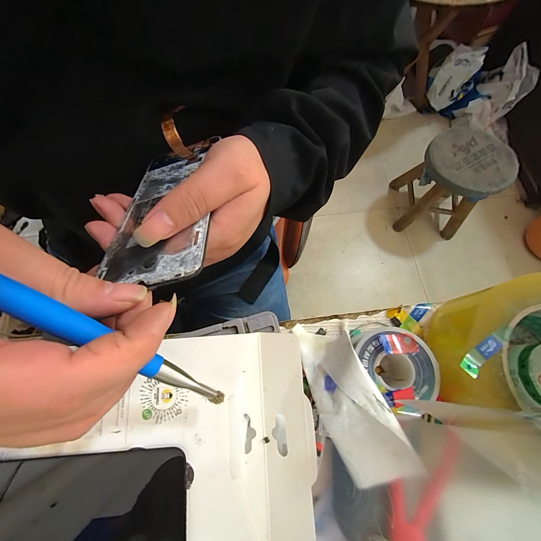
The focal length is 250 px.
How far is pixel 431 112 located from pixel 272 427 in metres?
1.593

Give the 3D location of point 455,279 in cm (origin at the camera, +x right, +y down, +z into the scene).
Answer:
(77.4, 3.7, 104.8)

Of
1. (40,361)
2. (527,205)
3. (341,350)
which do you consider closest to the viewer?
(40,361)

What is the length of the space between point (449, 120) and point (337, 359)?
150.1 centimetres

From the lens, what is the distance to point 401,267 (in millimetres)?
1004

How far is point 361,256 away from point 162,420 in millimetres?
968

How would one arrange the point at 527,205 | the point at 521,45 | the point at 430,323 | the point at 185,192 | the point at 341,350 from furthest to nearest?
the point at 527,205
the point at 521,45
the point at 430,323
the point at 341,350
the point at 185,192

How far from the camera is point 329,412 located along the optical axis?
0.159 meters

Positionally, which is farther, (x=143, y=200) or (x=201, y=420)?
(x=143, y=200)

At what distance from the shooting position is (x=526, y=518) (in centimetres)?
12.8

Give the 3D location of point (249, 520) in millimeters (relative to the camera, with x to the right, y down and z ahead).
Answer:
(-12, 143, 144)

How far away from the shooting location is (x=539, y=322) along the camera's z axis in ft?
0.621

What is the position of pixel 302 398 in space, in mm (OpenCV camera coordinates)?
(19, 76, 150)

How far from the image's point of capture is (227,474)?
150mm

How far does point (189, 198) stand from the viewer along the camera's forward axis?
0.140 m

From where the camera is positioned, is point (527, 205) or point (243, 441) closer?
point (243, 441)

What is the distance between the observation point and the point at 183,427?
0.514 feet

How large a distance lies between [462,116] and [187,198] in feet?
4.926

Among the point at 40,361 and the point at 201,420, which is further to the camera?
the point at 201,420

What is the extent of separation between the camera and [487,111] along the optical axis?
40.97 inches

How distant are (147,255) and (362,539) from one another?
19.8 cm

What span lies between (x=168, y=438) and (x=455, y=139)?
3.494ft

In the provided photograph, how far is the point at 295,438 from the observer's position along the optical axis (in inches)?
5.76
